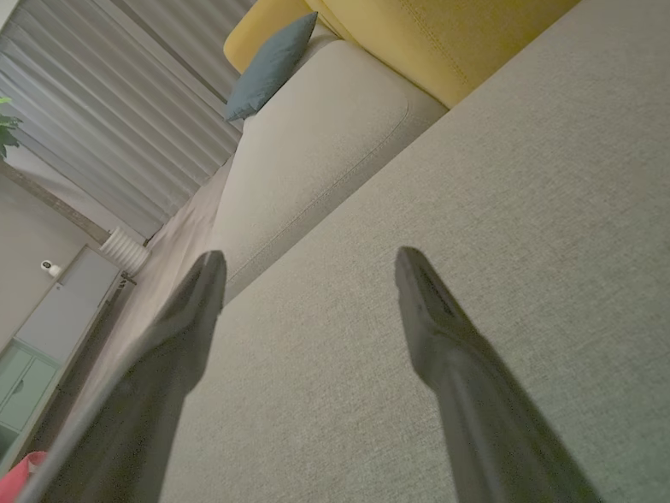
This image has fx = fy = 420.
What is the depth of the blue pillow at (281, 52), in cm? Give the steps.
Actual size ≈ 51.1 cm
Edges: (235, 119), (307, 15)
Size in the image = √((307 − 235)² + (119 − 15)²) = 126 px
Distance = focal length × actual size / size in the image = 420 × 51.1 / 126 = 170.3 cm
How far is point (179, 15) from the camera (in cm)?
345.3
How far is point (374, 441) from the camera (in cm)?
22.9
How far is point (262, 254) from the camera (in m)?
0.705
